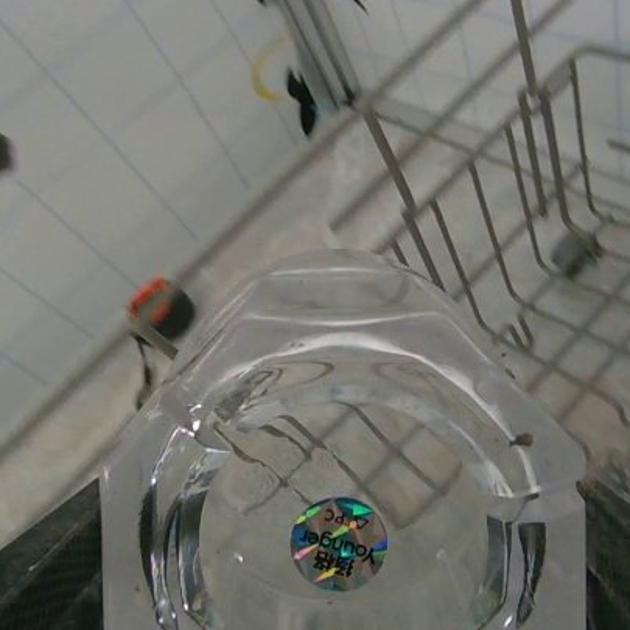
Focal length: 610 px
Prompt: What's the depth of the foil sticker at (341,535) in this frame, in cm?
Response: approximately 9.3 cm

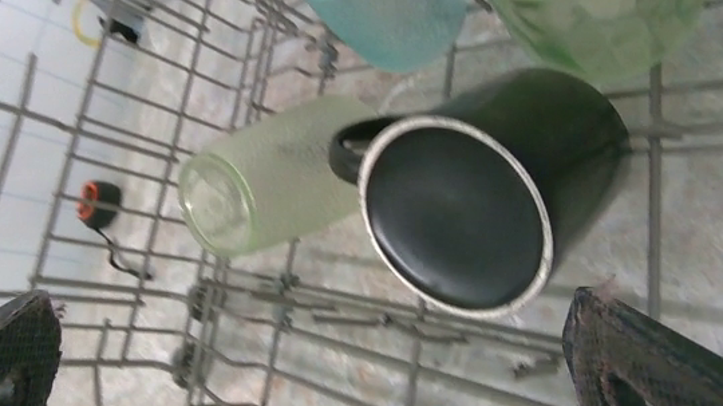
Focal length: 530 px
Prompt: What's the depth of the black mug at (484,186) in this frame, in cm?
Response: approximately 18.3 cm

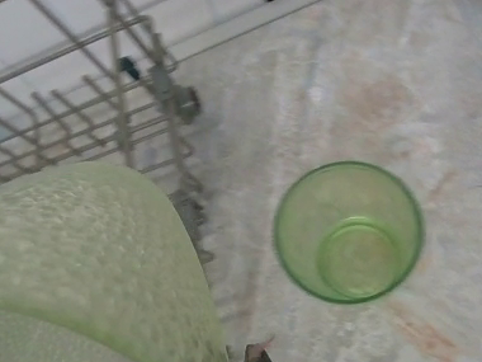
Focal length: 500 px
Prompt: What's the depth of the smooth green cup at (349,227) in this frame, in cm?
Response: approximately 36.8 cm

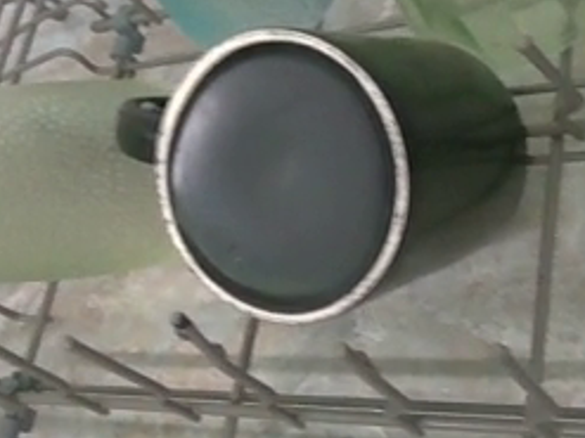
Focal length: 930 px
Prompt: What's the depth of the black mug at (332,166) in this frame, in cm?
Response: approximately 24.2 cm

